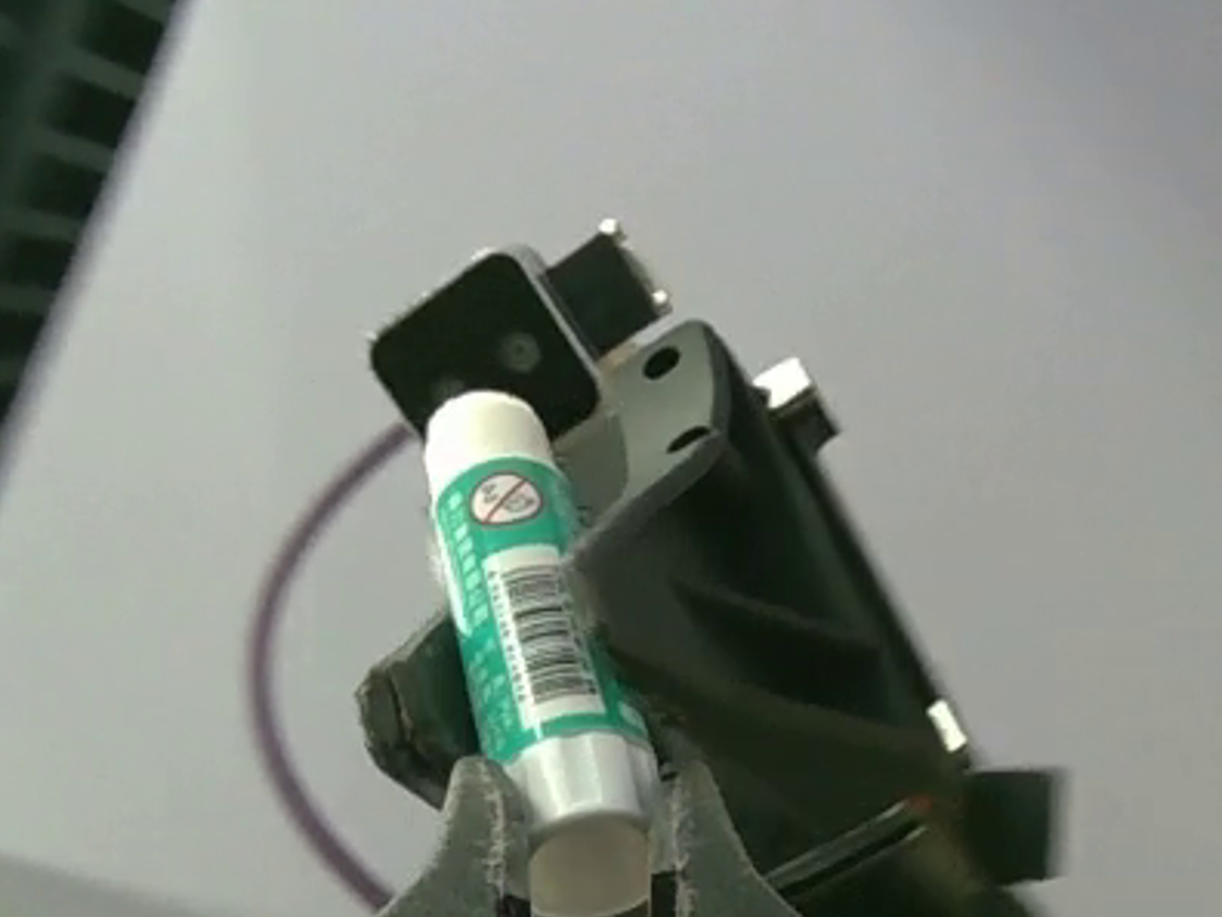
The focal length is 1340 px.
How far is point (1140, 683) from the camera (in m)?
0.698
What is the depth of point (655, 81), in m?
0.692
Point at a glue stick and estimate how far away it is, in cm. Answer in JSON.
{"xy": [563, 730], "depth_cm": 14.5}
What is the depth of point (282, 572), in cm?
80.5
